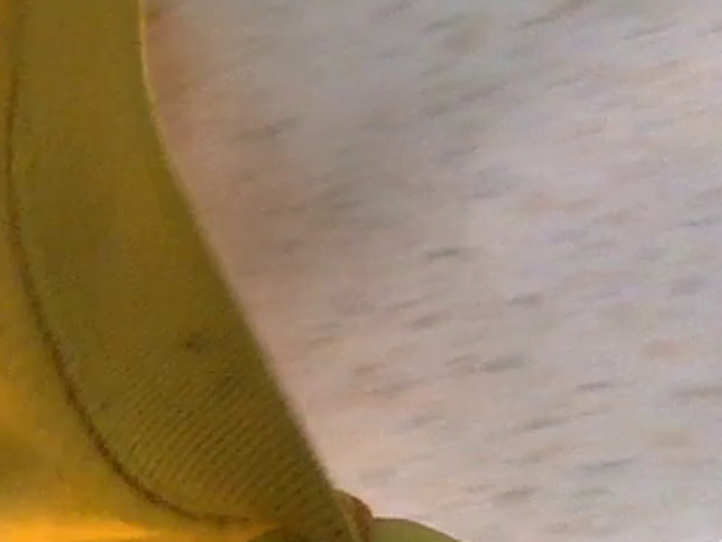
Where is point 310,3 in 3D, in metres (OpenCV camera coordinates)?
(-0.010, -0.050, 0.167)

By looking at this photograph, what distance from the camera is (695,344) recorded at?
169 millimetres

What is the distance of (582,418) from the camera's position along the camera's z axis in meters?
0.172

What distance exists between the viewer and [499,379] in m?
0.172

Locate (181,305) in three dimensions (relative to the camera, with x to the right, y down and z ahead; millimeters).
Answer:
(-31, 6, 158)

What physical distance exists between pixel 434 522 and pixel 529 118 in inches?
3.10

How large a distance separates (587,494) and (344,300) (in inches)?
2.31

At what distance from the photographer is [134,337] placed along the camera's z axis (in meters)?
0.159

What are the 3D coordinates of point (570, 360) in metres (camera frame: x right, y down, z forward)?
(0.039, 0.017, 0.171)

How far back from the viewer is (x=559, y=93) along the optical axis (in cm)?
16.6

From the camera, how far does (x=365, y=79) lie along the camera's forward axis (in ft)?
0.550

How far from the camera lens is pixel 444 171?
0.553 feet

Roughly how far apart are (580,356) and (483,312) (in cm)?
2.0

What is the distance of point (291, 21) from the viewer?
16.7cm

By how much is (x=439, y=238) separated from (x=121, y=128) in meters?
0.062

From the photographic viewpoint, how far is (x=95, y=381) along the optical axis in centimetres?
16.4

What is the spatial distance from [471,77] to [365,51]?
0.066 feet
